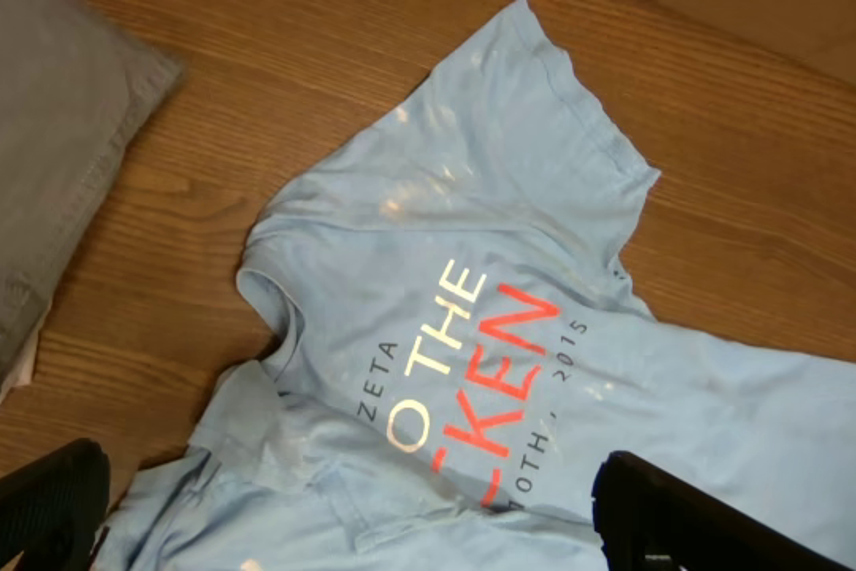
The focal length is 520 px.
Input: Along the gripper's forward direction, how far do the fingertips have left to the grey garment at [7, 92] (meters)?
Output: 0.210 m.
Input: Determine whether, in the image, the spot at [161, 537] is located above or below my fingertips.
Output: Below.
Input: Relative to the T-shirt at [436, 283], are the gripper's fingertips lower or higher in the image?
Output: Lower.
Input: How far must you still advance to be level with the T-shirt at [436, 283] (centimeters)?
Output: 27.3 cm.
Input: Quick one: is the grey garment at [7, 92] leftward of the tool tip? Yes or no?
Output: Yes.
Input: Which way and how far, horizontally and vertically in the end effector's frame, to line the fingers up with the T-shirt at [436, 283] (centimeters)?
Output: Right 6.0 cm, down 9.3 cm.
